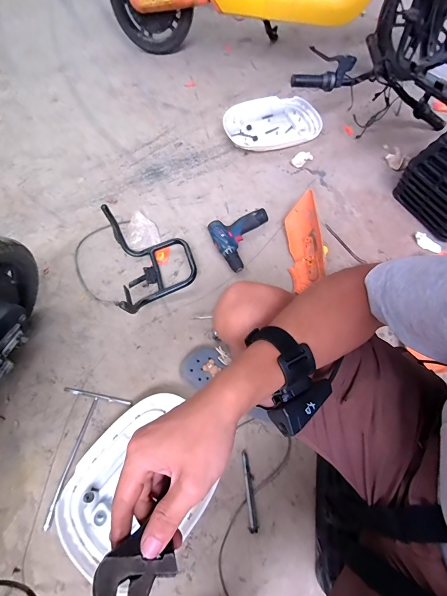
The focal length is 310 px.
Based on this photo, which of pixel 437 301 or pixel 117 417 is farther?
pixel 117 417

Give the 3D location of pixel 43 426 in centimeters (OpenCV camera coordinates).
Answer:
(-43.0, 30.7, 74.3)

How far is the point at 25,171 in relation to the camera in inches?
44.57

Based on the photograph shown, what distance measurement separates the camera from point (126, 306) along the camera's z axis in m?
0.735

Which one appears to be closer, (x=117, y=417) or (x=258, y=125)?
(x=117, y=417)

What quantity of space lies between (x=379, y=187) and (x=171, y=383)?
0.907 m

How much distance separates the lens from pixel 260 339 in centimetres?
30.5

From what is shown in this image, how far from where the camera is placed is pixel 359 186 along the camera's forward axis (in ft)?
3.382

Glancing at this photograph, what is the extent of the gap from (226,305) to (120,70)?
1517 mm

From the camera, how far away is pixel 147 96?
130.5 centimetres

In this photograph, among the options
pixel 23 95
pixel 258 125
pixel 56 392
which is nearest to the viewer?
pixel 56 392

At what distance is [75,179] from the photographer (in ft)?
3.636

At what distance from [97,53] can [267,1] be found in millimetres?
826

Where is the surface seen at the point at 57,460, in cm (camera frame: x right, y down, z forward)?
(-37.6, 36.8, 70.6)

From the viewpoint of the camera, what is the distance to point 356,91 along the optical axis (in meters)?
1.209

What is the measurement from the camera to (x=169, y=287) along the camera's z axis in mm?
897

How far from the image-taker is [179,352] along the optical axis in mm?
818

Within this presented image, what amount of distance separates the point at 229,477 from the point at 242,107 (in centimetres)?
124.1

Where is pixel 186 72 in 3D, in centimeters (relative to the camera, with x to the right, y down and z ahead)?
(-16.2, -99.4, 137.2)

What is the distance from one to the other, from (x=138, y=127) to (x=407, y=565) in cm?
141.6

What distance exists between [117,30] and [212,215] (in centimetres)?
126.1

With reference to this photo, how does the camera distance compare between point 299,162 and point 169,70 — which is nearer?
point 299,162

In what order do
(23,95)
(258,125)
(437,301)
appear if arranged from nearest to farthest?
(437,301)
(258,125)
(23,95)
